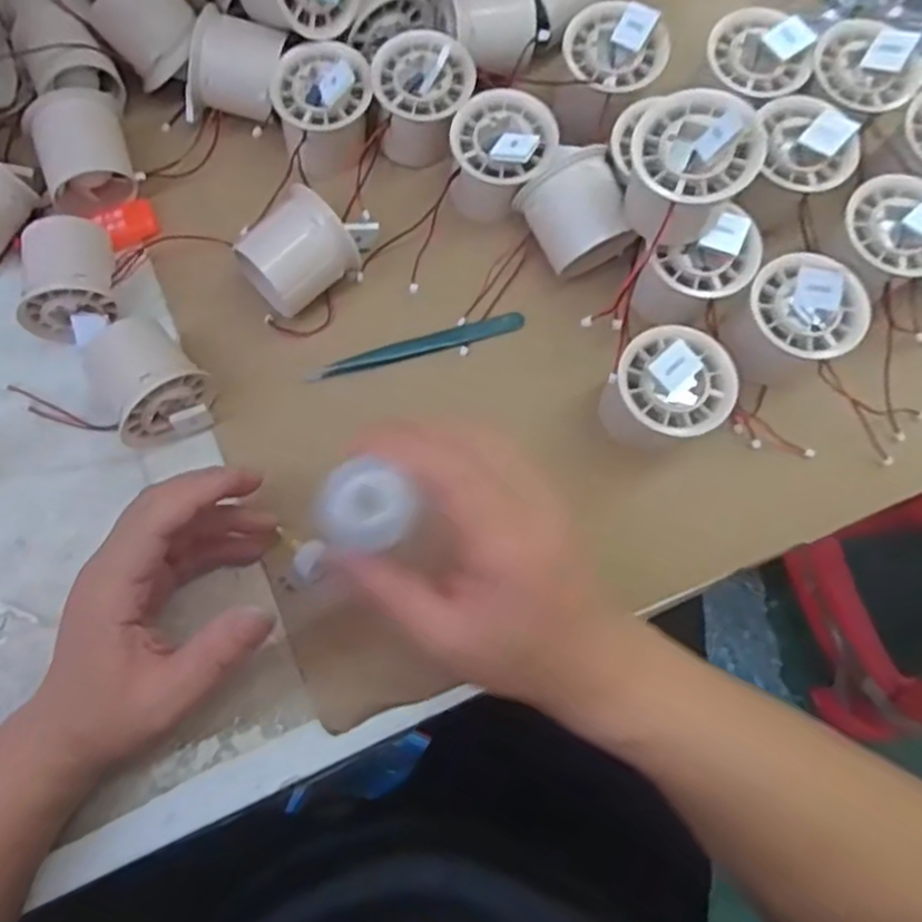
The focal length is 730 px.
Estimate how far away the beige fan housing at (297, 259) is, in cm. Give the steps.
Edge pixels: (253, 286), (339, 217)
Physical size parallel to the image plane ≈ 6.0 cm
Size in the image = √((339 - 253)² + (286 - 217)²) = 110 px
Depth = focal length × physical size / size in the image = 730 × 6.0 / 110 = 39.8 cm
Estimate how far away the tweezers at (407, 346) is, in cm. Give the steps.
Edge pixels: (320, 370), (524, 320)
Physical size parallel to the image plane ≈ 12.0 cm
Size in the image = √((524 - 320)² + (370 - 320)²) = 210 px
Depth = focal length × physical size / size in the image = 730 × 12.0 / 210 = 41.7 cm
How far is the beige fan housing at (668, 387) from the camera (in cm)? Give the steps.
Edge pixels: (602, 388), (739, 388)
Physical size parallel to the image plane ≈ 7.1 cm
Size in the image = 739 - 602 = 137 px
Depth = focal length × physical size / size in the image = 730 × 7.1 / 137 = 37.8 cm
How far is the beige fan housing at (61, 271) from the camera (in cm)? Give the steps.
Edge pixels: (65, 215), (65, 343)
Physical size parallel to the image plane ≈ 7.1 cm
Size in the image = 343 - 215 = 128 px
Depth = focal length × physical size / size in the image = 730 × 7.1 / 128 = 40.5 cm
